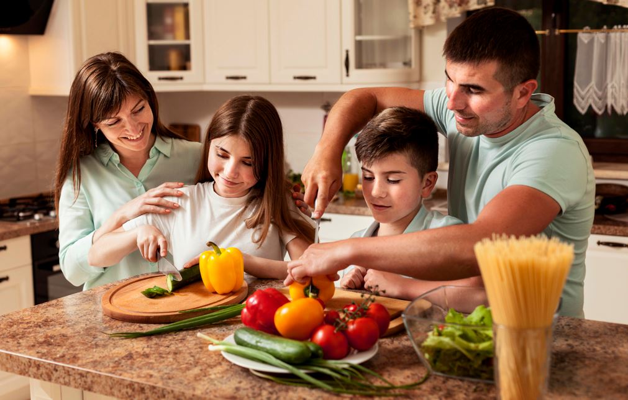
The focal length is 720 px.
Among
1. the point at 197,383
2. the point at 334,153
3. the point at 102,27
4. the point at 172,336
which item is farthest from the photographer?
the point at 102,27

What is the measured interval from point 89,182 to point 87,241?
21cm

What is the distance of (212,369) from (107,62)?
118 cm

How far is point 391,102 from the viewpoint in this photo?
7.00ft

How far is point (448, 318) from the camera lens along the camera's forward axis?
4.31 feet

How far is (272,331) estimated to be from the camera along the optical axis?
146 cm

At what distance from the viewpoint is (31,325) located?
5.30 feet

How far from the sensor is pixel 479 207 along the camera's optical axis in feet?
5.97

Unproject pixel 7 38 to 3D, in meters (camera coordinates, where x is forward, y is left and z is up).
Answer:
(3.84, 1.63, 0.86)

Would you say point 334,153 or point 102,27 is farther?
point 102,27

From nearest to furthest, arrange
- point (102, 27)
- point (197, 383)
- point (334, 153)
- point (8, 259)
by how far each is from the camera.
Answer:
point (197, 383) < point (334, 153) < point (8, 259) < point (102, 27)

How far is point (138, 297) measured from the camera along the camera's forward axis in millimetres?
1746

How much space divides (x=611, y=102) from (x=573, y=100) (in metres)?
0.21

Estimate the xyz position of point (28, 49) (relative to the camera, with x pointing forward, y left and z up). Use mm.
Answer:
(3957, 1563, 824)

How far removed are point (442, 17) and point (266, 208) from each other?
2141 mm

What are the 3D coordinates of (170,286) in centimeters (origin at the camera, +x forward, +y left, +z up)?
(178, 35, -21)

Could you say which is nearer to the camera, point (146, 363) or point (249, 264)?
point (146, 363)

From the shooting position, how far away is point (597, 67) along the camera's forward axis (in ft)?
11.9

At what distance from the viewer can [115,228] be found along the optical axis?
82.4 inches

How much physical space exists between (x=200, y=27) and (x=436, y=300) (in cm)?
314

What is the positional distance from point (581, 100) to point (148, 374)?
3026 mm

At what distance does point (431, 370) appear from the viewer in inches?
51.4
